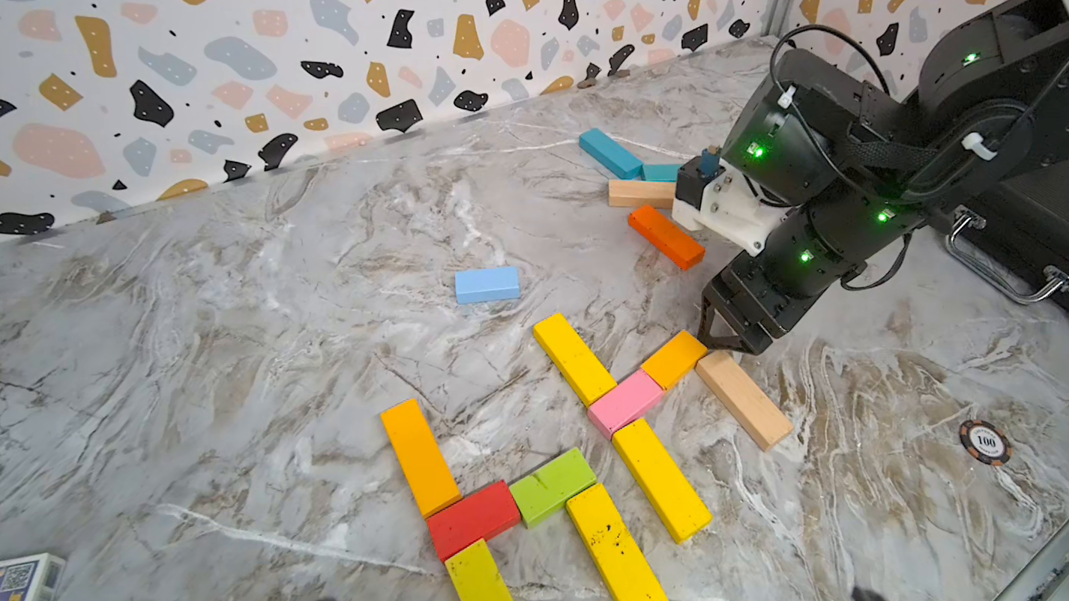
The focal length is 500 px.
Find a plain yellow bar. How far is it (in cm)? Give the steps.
Position in the image: (420, 458)
Endpoints: (395, 406), (443, 508)
Size in the image = sqrt((443 - 395)^2 + (508 - 406)^2) = 113 px
Real size ≈ 8.7 cm
Depth = focal length * real size / size in the image = 500 * 8.7 / 113 = 38.5 cm
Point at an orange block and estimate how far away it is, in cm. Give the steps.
Position in the image: (656, 228)
Endpoints: (635, 210), (698, 263)
Size in the image = sqrt((698 - 635)^2 + (263 - 210)^2) = 82 px
Real size ≈ 9.0 cm
Depth = focal length * real size / size in the image = 500 * 9.0 / 82 = 54.9 cm
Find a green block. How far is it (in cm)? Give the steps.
Position in the image: (546, 490)
Endpoints: (519, 508), (588, 467)
Size in the image = sqrt((588 - 519)^2 + (508 - 467)^2) = 80 px
Real size ≈ 5.7 cm
Depth = focal length * real size / size in the image = 500 * 5.7 / 80 = 35.6 cm
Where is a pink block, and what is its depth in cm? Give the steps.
Position in the image: (630, 399)
Endpoints: (597, 426), (654, 381)
Size in the image = sqrt((654 - 597)^2 + (426 - 381)^2) = 73 px
Real size ≈ 6.1 cm
Depth = focal length * real size / size in the image = 500 * 6.1 / 73 = 41.8 cm
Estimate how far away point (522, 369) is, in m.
0.443
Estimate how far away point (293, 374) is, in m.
0.429
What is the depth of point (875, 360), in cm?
47.1
